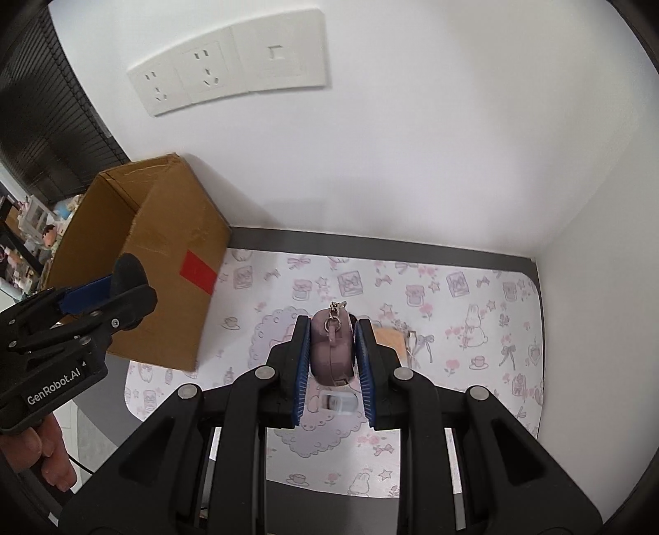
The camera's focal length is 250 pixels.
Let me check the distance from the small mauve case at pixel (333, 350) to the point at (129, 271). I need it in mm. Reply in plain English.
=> The point at (129, 271) lies at a distance from the small mauve case at pixel (333, 350) of about 140 millimetres.
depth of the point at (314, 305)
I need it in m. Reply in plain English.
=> Measured from the camera, the point at (314, 305) is 0.408 metres away.
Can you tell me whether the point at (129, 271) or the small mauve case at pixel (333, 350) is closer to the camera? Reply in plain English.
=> From the camera's viewpoint, the closer of the point at (129, 271) and the small mauve case at pixel (333, 350) is the small mauve case at pixel (333, 350).
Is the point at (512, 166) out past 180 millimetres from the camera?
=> Yes.
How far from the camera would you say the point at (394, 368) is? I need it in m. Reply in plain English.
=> In this image, the depth of the point at (394, 368) is roughly 0.079 metres.
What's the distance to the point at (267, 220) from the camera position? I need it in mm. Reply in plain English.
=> From the viewpoint of this photo, the point at (267, 220) is 463 millimetres away.
